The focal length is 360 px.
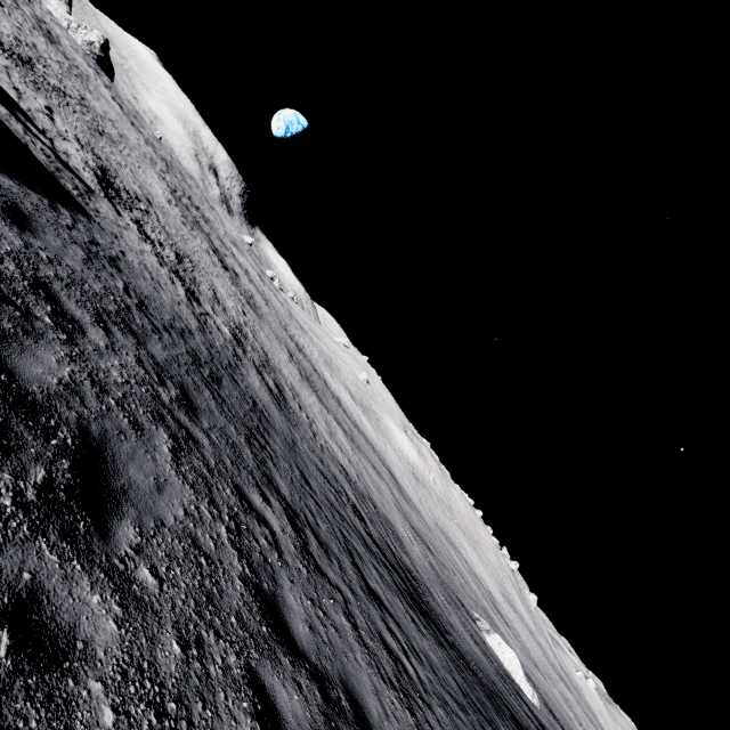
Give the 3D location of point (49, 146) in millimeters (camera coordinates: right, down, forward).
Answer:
(-11962, -8285, 13844)

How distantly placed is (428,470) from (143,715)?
81.3 meters

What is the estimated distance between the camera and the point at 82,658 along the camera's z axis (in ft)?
6.70

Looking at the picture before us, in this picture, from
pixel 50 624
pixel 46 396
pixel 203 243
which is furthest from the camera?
pixel 203 243

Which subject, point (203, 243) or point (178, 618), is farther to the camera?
point (203, 243)

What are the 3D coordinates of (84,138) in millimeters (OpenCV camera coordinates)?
(-16231, -13123, 21156)

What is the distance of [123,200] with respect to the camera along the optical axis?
64.0ft

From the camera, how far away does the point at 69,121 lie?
20453mm

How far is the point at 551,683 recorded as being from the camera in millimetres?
52375

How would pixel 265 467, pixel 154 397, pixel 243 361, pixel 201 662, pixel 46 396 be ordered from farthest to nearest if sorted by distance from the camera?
pixel 243 361, pixel 265 467, pixel 154 397, pixel 46 396, pixel 201 662

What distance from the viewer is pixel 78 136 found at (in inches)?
789

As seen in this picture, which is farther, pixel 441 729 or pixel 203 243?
pixel 203 243

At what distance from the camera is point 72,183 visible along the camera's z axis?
13086 mm

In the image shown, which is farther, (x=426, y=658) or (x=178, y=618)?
(x=426, y=658)

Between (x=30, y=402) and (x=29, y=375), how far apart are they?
16.0 inches

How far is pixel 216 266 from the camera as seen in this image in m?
34.2

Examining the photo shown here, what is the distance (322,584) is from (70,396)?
4846 millimetres

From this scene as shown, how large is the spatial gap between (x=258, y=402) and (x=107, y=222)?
28.4 feet

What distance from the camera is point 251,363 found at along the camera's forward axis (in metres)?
20.3

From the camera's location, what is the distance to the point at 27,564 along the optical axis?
7.06 feet

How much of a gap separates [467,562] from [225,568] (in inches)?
2557

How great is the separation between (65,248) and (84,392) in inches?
202

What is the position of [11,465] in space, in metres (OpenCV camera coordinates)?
(-2.46, 0.70, 2.54)
